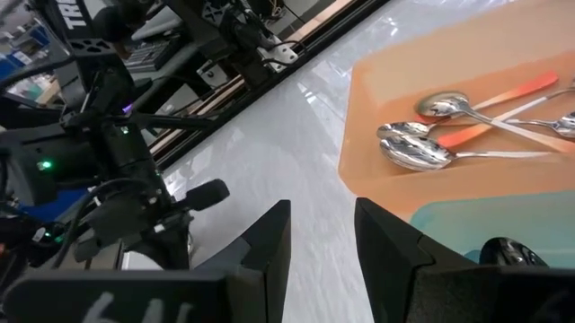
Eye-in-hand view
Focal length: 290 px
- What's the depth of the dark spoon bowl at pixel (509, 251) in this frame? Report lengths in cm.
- 18.7 cm
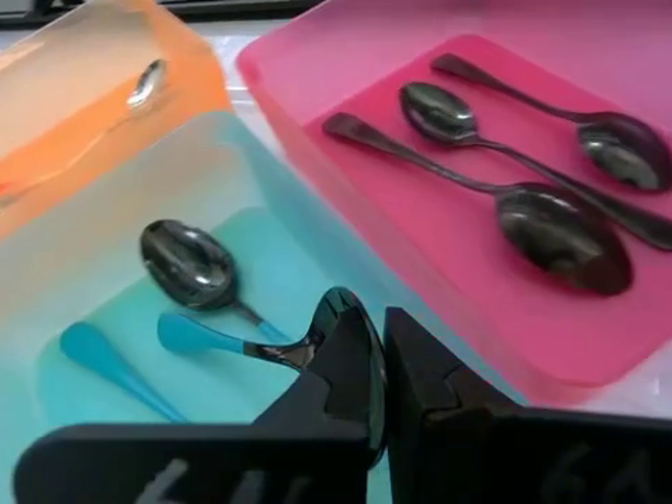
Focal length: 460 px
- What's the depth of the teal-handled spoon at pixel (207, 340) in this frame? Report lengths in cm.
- 23.3 cm
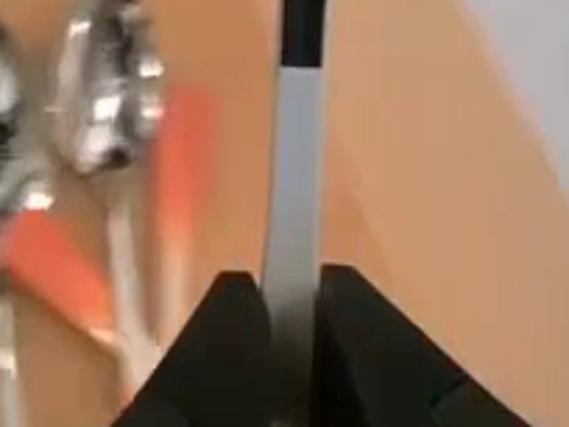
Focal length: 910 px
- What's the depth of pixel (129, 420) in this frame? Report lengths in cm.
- 7.0 cm
